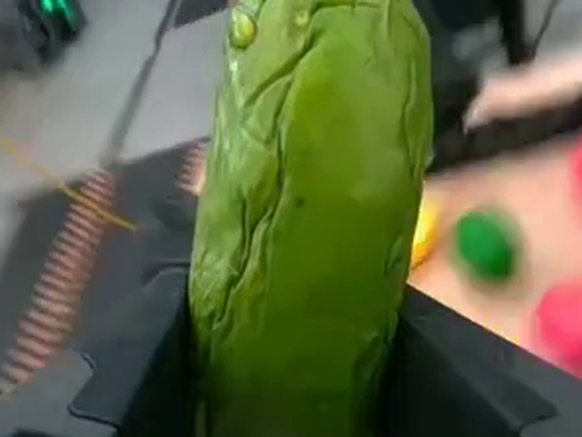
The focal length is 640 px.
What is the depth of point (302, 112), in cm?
7.6
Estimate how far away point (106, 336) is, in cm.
7.9
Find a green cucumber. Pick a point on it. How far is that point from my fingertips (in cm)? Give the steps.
Where the fingertips would meet: at (269, 305), depth ≈ 11.0 cm
Green cucumber: at (304, 228), depth ≈ 7.8 cm
Ahead = object depth - fingertip depth = 7.8 - 11.0 = -3.2 cm
Right of the fingertips ≈ 0.1 cm
Down from the fingertips ≈ -1.5 cm
Straight-line distance = √(ahead² + right² + down²) = √((-3.2)² + 0.1² + (-1.5)²) = 3.5 cm
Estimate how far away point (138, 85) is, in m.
3.686
